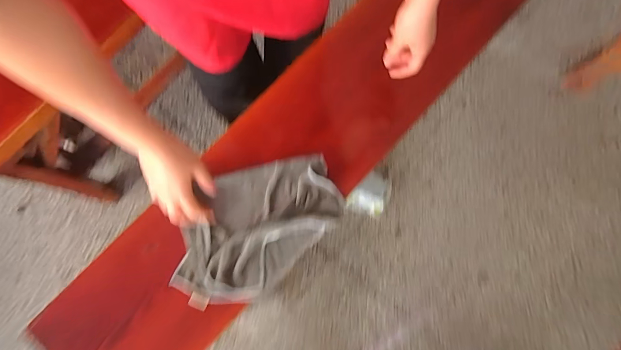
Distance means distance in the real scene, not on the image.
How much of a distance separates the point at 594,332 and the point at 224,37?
1118 mm

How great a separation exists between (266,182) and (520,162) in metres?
0.805

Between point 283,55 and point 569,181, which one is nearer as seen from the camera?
point 283,55

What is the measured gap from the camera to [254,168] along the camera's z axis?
1.832 ft

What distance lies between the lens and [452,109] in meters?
1.032

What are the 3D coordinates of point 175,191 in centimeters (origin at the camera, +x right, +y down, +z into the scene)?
(-16.6, 2.0, 42.5)

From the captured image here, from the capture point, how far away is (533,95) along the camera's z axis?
1.020 metres

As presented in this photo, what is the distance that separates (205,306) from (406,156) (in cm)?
71.3

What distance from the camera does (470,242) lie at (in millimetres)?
957

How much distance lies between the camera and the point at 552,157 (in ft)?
3.233

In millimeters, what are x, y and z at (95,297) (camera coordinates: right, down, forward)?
(-324, 184, 519)

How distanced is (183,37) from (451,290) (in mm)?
877

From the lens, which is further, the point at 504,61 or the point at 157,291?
the point at 504,61

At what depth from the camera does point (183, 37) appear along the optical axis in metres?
0.506

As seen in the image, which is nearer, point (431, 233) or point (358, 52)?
point (358, 52)

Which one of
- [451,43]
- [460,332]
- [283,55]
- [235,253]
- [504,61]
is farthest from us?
[504,61]

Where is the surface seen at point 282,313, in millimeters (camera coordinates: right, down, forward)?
(-75, 374, 929)

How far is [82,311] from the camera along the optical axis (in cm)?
51.0

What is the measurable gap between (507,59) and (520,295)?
2.231 ft

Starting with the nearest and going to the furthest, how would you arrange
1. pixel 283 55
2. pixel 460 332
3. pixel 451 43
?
pixel 451 43, pixel 283 55, pixel 460 332

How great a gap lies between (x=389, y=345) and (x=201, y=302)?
597 mm

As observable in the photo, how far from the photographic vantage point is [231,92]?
721 mm

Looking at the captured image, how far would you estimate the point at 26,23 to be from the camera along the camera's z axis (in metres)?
0.257
